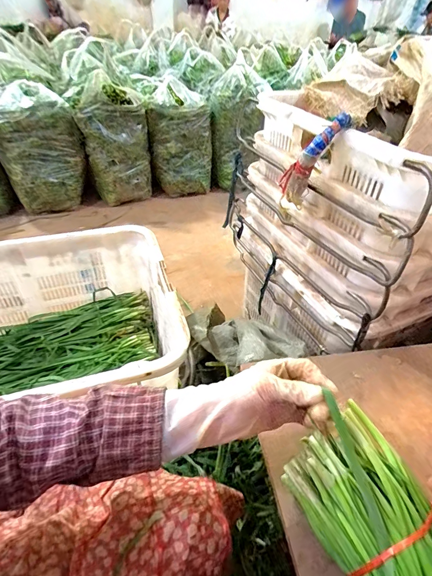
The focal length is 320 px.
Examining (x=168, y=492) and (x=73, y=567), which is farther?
(x=168, y=492)

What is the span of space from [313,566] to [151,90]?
1800 millimetres

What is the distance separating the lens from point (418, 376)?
1.696 feet

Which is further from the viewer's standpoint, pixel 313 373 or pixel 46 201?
pixel 46 201

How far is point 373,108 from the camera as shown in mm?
629

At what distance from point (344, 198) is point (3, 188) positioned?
1.45 metres

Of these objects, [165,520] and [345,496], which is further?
[165,520]

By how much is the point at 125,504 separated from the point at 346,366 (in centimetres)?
36.7

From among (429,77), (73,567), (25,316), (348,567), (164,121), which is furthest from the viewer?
(164,121)

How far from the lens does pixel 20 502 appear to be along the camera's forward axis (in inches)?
11.83

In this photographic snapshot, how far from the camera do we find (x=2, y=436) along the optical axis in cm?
29.1

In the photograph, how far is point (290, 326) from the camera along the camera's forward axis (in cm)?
82.8

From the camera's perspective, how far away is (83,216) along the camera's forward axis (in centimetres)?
156.7

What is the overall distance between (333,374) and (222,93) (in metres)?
1.48

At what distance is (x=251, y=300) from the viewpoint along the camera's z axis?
1.01 m

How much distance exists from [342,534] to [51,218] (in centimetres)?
161.3

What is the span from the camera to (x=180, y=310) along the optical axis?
619 millimetres

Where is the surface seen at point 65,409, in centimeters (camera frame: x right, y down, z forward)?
(-15.0, 12.1, 32.3)

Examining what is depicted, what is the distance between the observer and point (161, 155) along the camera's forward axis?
1565 millimetres

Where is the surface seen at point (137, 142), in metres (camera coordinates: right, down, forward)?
(-0.357, -0.668, 1.486)

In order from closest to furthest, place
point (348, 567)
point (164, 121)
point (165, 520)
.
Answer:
1. point (348, 567)
2. point (165, 520)
3. point (164, 121)

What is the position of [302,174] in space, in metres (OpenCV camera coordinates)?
(0.139, -0.183, 0.524)

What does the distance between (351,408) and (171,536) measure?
0.787ft
